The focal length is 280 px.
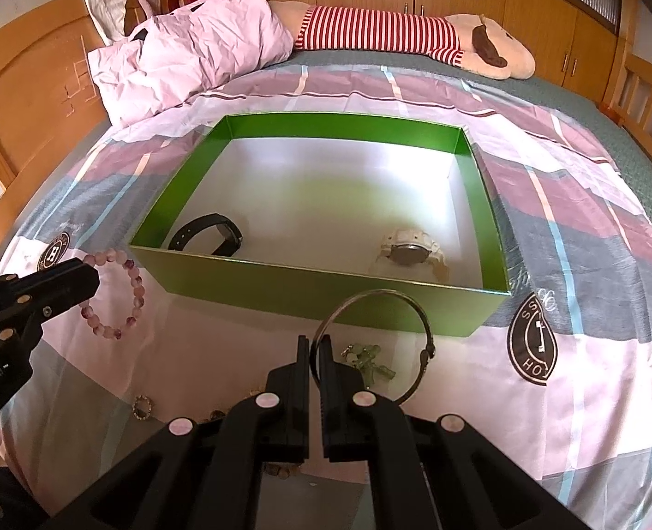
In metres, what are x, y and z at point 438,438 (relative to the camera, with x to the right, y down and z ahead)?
(0.030, 0.045, 0.061)

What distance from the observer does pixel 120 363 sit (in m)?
0.198

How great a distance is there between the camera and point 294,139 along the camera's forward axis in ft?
1.015

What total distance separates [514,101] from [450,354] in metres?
0.621

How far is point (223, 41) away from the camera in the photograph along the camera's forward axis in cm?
51.3

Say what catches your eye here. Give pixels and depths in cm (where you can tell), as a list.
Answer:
- black watch [207,241]: 27.2 cm
- white watch [408,253]: 21.6 cm
- green box [320,290]: 17.9 cm
- small ring [143,407]
- thin metal bangle [380,336]
- pink bead bracelet [129,294]

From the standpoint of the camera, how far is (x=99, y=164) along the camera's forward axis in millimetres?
407

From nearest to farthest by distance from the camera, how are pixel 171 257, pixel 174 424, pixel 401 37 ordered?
pixel 174 424
pixel 171 257
pixel 401 37

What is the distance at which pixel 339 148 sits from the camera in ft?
1.015

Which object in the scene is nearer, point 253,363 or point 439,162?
point 253,363

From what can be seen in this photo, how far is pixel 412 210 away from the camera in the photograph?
284 millimetres

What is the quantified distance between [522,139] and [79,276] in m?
0.586

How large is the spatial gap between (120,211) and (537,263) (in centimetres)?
52.4

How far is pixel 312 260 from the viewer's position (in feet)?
0.831

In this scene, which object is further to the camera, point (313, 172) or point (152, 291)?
point (313, 172)

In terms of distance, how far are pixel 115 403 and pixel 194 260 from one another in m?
0.157

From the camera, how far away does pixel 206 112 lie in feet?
1.546

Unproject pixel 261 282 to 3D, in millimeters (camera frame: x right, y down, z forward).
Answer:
(-42, 11, 185)
